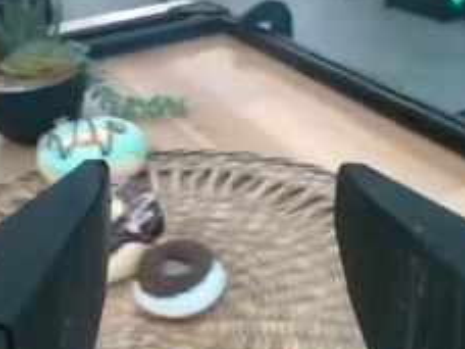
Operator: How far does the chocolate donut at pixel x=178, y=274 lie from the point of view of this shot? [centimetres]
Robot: About 36.6 cm.
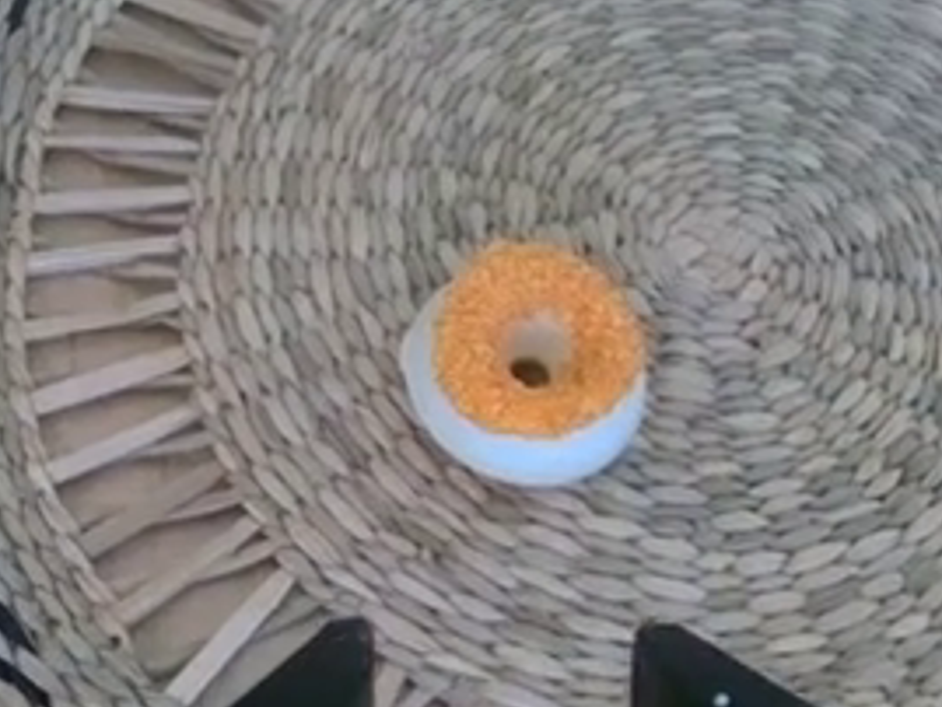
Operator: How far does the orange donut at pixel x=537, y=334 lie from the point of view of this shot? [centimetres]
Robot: About 23.0 cm.
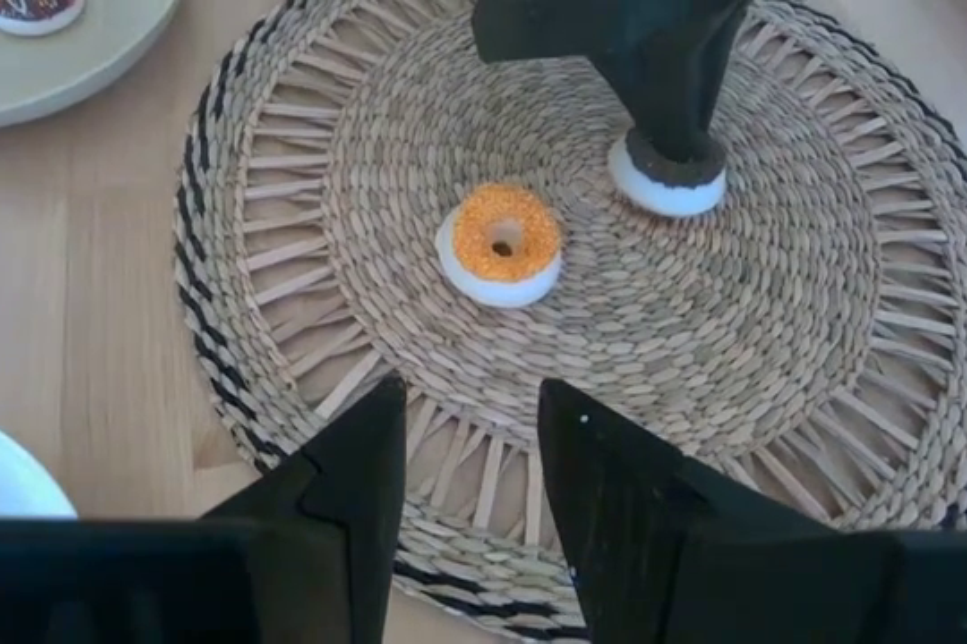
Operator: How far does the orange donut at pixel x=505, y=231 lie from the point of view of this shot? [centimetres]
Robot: About 22.7 cm.
